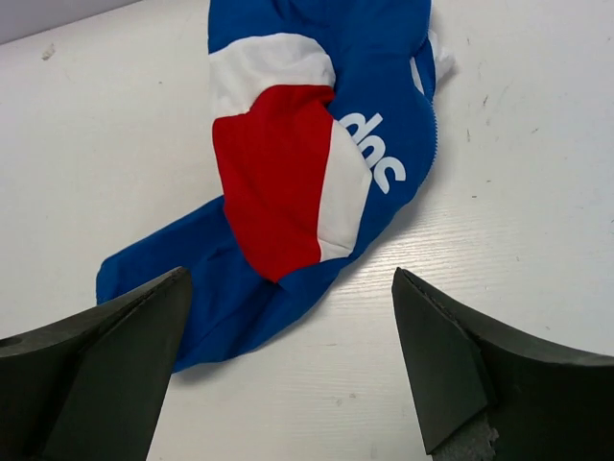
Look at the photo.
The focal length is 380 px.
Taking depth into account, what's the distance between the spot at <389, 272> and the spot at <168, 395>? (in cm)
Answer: ~28.7 cm
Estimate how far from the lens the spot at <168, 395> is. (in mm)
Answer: Approximately 429 mm.
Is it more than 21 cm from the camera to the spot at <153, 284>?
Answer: No.
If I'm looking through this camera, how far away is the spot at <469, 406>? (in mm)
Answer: Approximately 81 mm.
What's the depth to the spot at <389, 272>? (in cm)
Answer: About 38.8 cm from the camera.
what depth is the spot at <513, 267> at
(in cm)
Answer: Roughly 35.5 cm.
